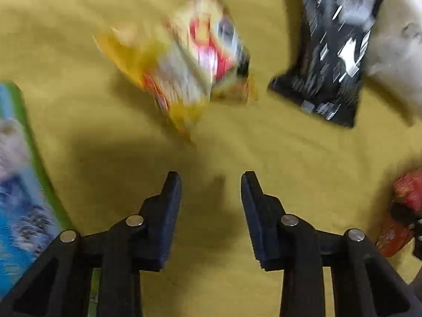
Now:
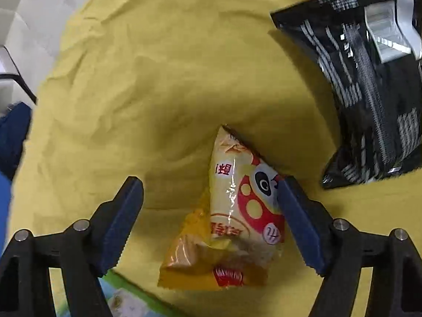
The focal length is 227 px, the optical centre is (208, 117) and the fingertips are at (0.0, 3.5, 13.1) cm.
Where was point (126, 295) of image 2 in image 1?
[19, 131]
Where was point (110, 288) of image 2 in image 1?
[8, 107]
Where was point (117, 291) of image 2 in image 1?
[12, 120]
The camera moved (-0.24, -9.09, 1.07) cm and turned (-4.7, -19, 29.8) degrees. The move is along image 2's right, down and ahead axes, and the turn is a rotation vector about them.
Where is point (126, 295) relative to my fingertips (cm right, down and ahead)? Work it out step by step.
Match in image 1: (19, 131)
Lens distortion: too large to triangulate
Estimated depth ~ 14.2 cm
Right of the camera ~ -7.2 cm
Down from the camera ~ 15.5 cm
Offset = (right, down, depth) - fingertips = (-7.2, 15.5, 14.2) - (0.0, 3.5, 13.1) = (-7.2, 12.0, 1.1) cm
Between the fingers? no
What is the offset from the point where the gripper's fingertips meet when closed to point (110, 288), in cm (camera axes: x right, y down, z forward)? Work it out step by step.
Match in image 1: (8, 107)
Lens distortion: too large to triangulate
Estimated depth ~ 14.3 cm
Right of the camera ~ -8.7 cm
Down from the camera ~ 15.0 cm
Offset = (right, down, depth) - fingertips = (-8.7, 15.0, 14.3) - (0.0, 3.5, 13.1) = (-8.7, 11.5, 1.2) cm
Between the fingers? no
